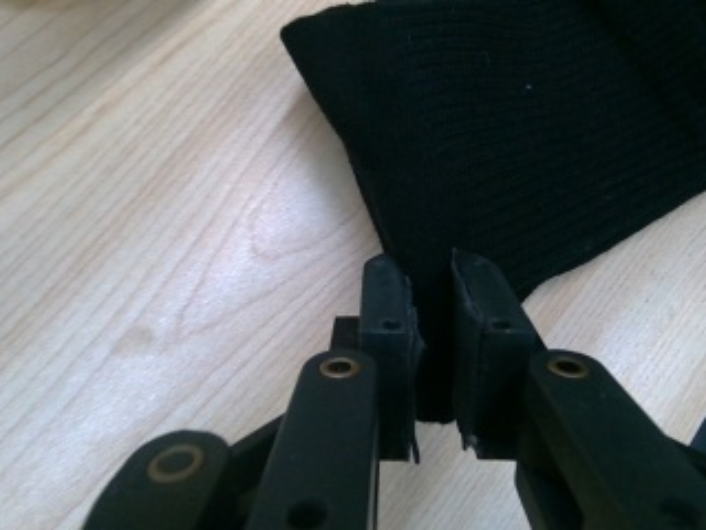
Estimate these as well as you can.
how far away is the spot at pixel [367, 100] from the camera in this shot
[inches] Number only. 4.3
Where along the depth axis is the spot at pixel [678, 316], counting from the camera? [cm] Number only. 13.8
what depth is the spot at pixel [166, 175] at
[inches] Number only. 5.1
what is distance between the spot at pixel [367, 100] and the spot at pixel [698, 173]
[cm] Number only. 10.2
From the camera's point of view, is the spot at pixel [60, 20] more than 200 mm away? No
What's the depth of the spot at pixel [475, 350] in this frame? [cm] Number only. 7.4
